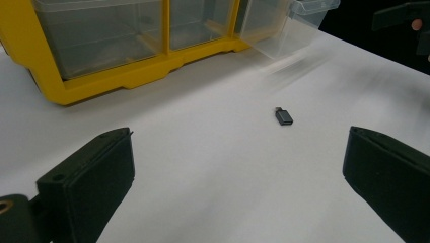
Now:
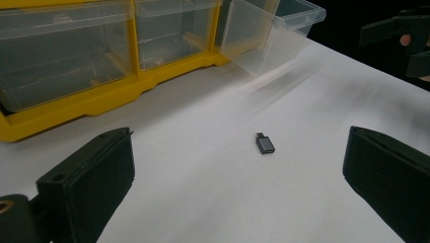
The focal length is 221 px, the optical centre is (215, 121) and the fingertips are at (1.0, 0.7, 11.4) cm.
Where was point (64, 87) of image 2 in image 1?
[105, 61]
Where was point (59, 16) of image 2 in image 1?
out of view
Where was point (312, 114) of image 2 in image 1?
[326, 95]
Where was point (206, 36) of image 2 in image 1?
[226, 24]
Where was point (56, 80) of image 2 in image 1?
[100, 54]
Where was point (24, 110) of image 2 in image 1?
[76, 78]
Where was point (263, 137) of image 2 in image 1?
[282, 111]
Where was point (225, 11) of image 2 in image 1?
[245, 3]
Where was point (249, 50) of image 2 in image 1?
[266, 38]
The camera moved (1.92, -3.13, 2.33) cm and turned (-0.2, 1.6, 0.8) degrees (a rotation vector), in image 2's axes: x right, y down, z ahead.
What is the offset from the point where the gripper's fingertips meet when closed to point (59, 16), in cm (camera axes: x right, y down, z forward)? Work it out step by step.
In image 1: out of view, so can't triangulate
Depth ≈ 16.0 cm
Right of the camera = (x − centre x) × depth / focal length = (59 − 215) × 16.0 / 221 = -11.3 cm
Down from the camera = (y − centre y) × depth / focal length = (16 − 121) × 16.0 / 221 = -7.6 cm
Offset = (right, down, depth) − fingertips = (-11.3, -7.6, 16.0) − (1.0, 0.7, 11.4) = (-12.3, -8.3, 4.6) cm
Would the fingertips close on that exact spot? no
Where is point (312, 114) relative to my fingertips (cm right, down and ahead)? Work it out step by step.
In image 1: (326, 95)
Lens distortion: small
Corrected for the turn = (326, 95) rotated by (0.2, -1.6, -0.8) degrees = (318, 93)
Parallax in y = 93 − 114 = -21 px
Pixels from centre = 93 − 121 = -28 px
Depth = (focal length × move down − pixels from centre × move ahead) / parallax = (221 × (-3.13) − (-28) × 2.33) / (-21) = (-691.73 − (-65.24)) / (-21) = -626.49 / (-21) = 29.8 cm
Right of the camera ≈ 13.3 cm
Down from the camera ≈ -0.9 cm
Offset = (right, down, depth) − fingertips = (13.3, -0.9, 29.8) − (1.0, 0.7, 11.4) = (12.3, -1.6, 18.4) cm
Would the fingertips close on that exact spot? no
